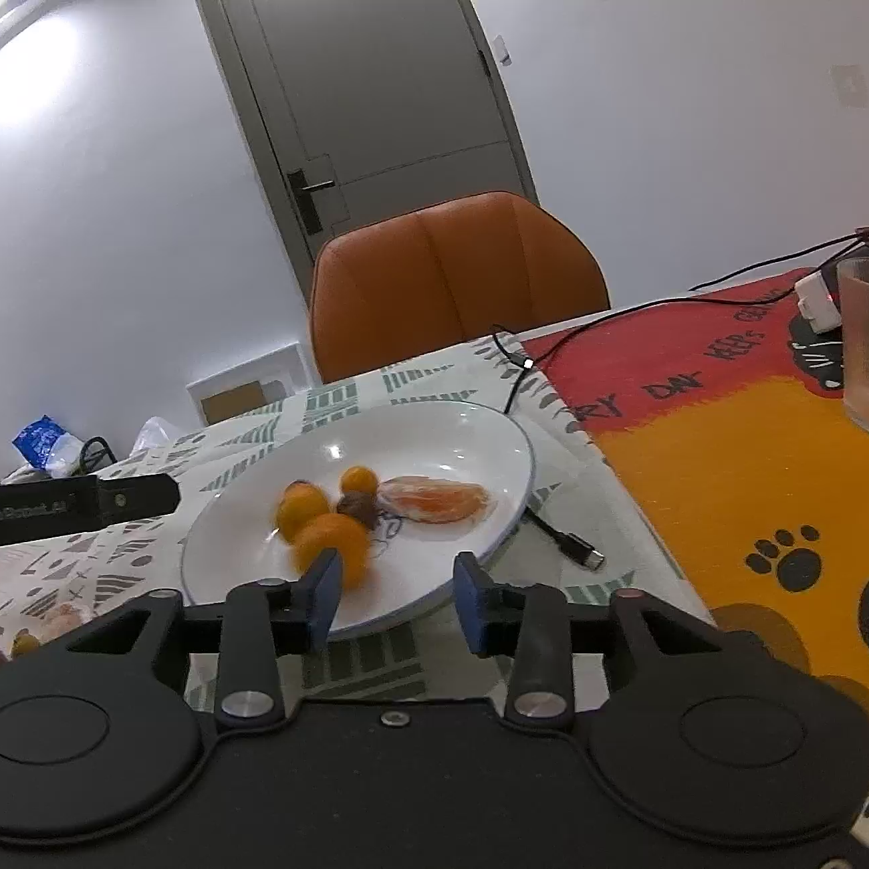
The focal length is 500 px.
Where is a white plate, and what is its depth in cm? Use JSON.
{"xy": [460, 442], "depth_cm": 30.9}
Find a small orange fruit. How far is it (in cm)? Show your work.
Position in the image: (334, 529)
Edges: (297, 535), (366, 559)
Apparent size = sqrt((366 - 297)^2 + (559 - 535)^2) = 73 px
Actual size: about 3.7 cm
Depth = focal length * actual size / apparent size = 500 * 3.7 / 73 = 25.3 cm
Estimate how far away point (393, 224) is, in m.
0.79
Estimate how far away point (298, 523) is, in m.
0.28
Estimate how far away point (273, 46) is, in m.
1.27
